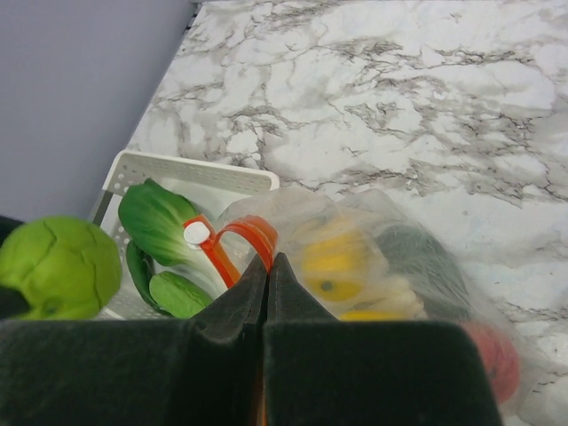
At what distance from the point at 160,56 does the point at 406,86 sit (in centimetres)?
52.1

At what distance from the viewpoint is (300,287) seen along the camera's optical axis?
10.3cm

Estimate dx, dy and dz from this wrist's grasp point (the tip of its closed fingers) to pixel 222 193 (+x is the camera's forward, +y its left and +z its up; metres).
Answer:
(0.353, 0.086, 0.050)

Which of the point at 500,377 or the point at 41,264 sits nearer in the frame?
the point at 41,264

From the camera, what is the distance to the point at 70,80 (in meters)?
0.59

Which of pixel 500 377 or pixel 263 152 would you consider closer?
pixel 500 377

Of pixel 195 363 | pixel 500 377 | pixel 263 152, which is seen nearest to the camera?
pixel 195 363

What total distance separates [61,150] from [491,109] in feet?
2.19

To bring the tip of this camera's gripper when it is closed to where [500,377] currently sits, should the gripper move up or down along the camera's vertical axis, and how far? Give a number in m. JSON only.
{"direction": "down", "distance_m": 0.112}

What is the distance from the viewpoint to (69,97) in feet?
1.97

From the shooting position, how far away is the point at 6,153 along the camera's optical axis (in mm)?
558

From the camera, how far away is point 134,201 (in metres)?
0.49

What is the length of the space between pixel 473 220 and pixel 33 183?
26.73 inches

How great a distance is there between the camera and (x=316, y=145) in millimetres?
452

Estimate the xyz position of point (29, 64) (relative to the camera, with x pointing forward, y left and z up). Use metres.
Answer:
(0.544, 0.405, 0.238)

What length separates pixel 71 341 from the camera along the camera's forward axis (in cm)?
3.3

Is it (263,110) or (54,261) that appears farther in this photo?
(263,110)

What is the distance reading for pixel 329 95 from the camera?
466 millimetres

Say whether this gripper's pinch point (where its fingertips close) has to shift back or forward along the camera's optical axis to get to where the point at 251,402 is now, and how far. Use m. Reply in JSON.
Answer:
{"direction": "back", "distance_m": 0.083}

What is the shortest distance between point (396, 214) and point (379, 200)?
0.03 metres

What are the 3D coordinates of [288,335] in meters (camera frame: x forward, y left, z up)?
(0.033, 0.000, -0.011)

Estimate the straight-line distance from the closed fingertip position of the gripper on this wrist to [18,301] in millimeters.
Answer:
136

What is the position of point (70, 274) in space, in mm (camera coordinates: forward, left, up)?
(189, 118, -33)

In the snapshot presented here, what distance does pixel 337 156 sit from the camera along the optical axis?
43.2 cm

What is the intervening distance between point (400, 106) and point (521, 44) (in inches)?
5.27

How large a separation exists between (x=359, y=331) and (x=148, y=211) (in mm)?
483

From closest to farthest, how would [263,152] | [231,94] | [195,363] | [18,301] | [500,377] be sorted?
[195,363] → [18,301] → [500,377] → [263,152] → [231,94]
